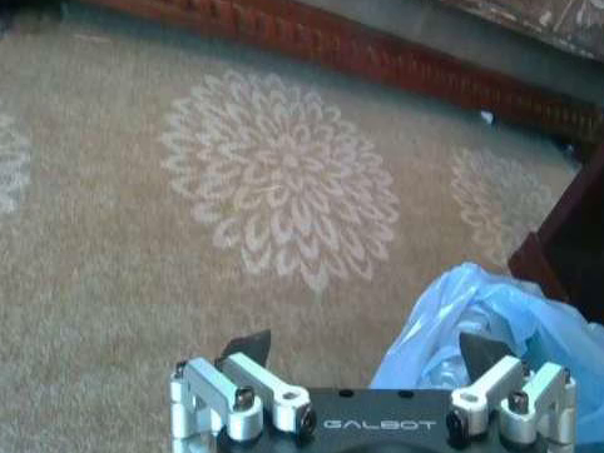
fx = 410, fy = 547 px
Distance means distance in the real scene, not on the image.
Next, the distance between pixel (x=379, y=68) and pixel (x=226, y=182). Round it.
Around 16 inches
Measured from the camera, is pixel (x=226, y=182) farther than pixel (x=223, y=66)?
No
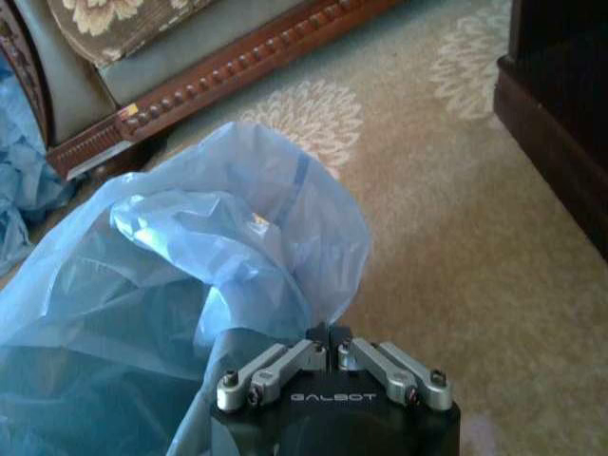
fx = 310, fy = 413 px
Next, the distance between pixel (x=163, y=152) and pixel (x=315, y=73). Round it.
Around 21 inches
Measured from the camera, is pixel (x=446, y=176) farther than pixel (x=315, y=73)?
No
